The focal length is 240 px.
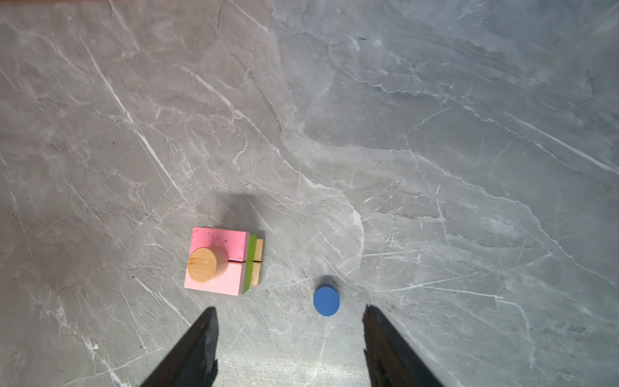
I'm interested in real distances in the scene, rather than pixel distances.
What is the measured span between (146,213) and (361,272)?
296mm

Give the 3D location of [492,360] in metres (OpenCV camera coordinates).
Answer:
(0.196, 0.168, 0.282)

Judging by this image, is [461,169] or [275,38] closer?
[461,169]

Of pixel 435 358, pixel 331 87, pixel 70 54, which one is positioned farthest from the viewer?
pixel 70 54

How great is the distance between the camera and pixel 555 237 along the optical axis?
298mm

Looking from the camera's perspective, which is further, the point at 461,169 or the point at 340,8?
the point at 340,8

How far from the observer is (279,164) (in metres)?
0.323

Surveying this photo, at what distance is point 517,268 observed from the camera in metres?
0.295

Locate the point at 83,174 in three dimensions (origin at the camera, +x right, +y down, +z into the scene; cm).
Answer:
(-33.8, -2.7, 33.3)

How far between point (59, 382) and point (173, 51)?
45.4 cm

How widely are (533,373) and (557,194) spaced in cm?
18.7

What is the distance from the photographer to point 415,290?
0.968 feet

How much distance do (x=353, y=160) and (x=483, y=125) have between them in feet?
0.554

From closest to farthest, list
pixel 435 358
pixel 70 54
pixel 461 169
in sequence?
pixel 435 358 → pixel 461 169 → pixel 70 54

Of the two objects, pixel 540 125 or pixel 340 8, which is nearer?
pixel 540 125

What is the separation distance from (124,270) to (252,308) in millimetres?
183

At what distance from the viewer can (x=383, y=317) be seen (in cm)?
8.8

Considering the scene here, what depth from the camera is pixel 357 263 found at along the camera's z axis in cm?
30.1

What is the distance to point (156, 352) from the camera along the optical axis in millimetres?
294

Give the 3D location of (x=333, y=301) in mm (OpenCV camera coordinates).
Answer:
(26, 115, 281)

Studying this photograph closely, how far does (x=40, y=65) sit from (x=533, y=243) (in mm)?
761

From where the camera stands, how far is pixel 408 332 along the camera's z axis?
0.289m

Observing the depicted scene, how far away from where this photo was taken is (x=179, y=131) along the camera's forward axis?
33.7cm
